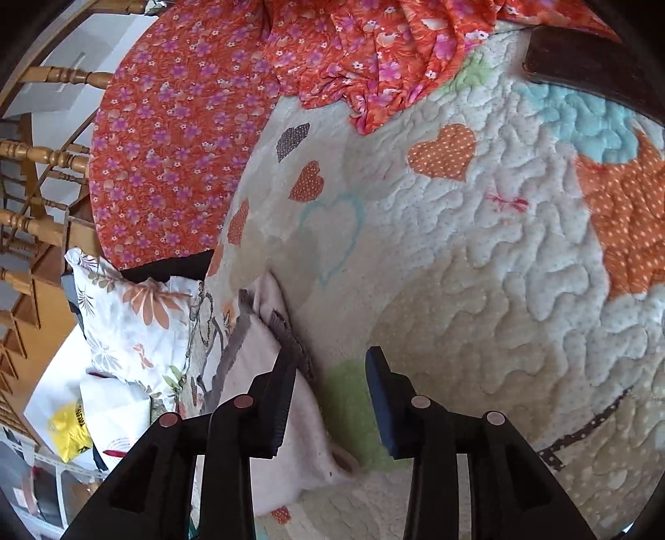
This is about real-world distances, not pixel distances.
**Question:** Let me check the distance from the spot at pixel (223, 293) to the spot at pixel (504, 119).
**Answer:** They're about 433mm apart.

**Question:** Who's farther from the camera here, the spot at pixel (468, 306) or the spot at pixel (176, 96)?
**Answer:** The spot at pixel (176, 96) is the more distant one.

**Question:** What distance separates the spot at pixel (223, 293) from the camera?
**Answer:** The depth is 405mm.

